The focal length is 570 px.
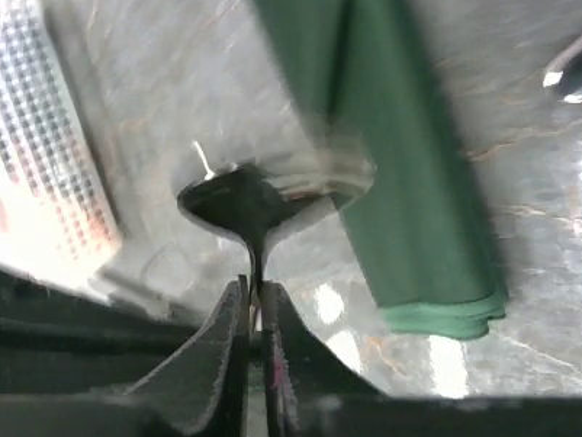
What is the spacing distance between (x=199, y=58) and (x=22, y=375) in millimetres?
270

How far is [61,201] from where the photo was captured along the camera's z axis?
52.6 centimetres

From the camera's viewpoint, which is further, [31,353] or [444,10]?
[444,10]

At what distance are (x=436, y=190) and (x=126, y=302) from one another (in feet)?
1.704

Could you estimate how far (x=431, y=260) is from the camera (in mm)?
263

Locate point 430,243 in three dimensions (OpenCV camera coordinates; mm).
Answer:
(63, 11, 260)

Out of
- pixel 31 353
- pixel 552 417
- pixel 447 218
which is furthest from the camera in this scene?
pixel 447 218

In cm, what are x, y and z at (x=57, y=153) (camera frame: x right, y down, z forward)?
(-21.9, -6.1, 52.0)

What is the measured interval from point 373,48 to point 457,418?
23.1 cm

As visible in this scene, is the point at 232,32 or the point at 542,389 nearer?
the point at 542,389

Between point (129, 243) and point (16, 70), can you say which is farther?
point (129, 243)

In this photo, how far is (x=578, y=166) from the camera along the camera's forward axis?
0.723 ft

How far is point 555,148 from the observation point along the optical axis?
22.4 cm

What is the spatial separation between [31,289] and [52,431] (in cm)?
13.7

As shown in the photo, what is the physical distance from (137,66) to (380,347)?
27.5 cm

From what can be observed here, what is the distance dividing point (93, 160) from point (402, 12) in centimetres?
40.8

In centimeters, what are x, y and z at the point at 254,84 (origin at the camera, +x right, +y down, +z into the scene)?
(-2.2, -8.0, 34.0)

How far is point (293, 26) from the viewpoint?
0.272 meters

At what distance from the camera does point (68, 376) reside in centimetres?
14.9

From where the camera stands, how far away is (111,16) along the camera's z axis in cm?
43.2

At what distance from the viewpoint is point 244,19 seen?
322mm

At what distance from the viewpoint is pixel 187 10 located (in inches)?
14.09

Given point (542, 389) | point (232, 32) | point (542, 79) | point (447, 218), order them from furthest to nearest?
point (232, 32)
point (542, 389)
point (447, 218)
point (542, 79)
